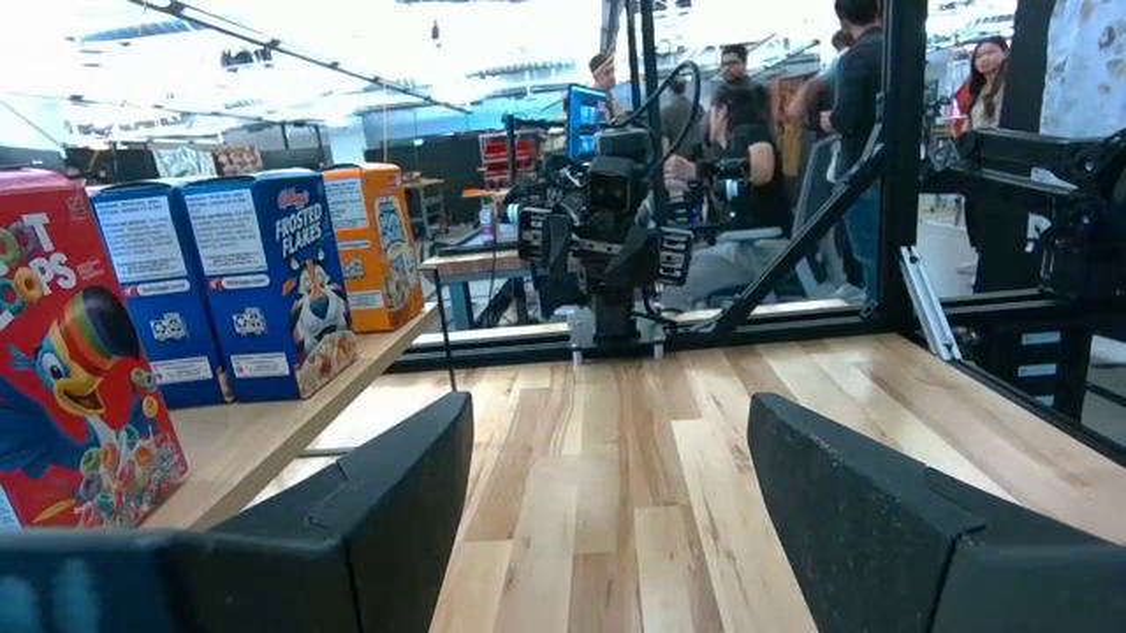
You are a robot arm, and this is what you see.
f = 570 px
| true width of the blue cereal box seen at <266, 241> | 78 mm |
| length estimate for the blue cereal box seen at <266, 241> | 118 mm |
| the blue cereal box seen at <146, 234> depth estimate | 293 mm |
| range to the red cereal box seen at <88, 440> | 191 mm |
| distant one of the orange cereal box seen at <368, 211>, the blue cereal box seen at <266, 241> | the orange cereal box |
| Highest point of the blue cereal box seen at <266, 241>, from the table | 266 mm |
